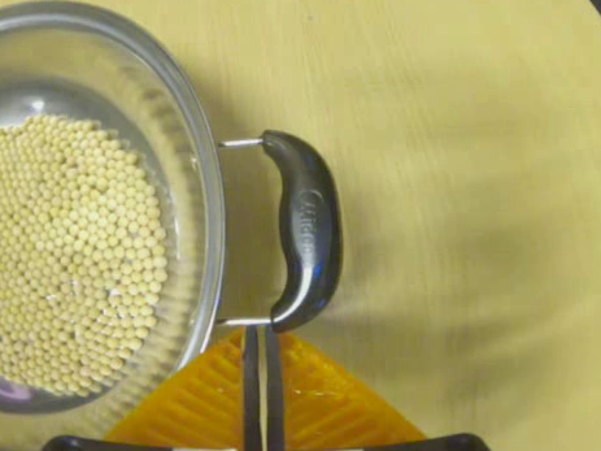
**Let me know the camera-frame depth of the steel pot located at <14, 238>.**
20.3 cm

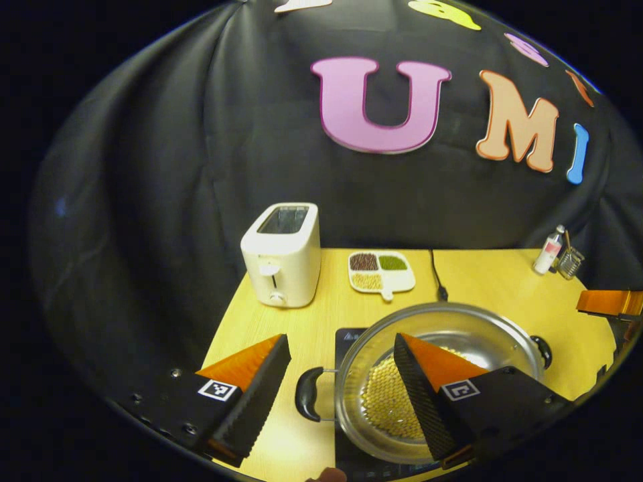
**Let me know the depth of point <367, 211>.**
53.2 cm

